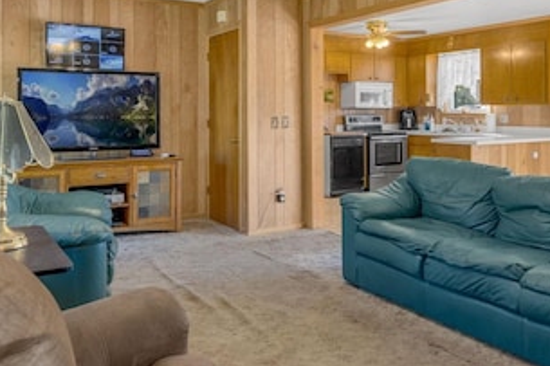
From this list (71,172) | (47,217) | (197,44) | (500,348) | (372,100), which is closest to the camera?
(500,348)

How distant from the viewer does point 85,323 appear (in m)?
1.58

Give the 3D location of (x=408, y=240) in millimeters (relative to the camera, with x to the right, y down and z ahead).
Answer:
(808, 333, 3312)

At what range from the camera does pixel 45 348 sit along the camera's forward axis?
0.65 m

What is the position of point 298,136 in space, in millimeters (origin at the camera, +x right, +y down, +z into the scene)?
(243, -510, 5553)

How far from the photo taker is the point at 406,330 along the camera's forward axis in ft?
10.2

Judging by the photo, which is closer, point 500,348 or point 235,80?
point 500,348

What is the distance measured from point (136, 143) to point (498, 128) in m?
4.85

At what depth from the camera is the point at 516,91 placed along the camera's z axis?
668 centimetres

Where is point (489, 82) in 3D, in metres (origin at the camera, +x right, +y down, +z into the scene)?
(2.82, -1.35, 6.93)

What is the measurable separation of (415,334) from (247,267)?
1.56 metres

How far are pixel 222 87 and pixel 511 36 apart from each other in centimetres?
382

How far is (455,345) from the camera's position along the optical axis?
2.92m

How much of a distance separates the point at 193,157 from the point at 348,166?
6.05ft

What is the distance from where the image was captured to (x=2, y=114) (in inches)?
87.4

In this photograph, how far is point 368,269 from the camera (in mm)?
3644

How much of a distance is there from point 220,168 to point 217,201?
376 mm

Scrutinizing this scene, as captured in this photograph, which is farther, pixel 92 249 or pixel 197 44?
pixel 197 44

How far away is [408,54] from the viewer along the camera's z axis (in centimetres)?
789

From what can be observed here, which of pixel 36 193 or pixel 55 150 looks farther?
pixel 55 150

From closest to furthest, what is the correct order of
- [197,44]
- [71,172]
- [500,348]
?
[500,348]
[71,172]
[197,44]

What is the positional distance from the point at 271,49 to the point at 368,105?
8.13 feet

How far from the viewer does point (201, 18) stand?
19.2 feet
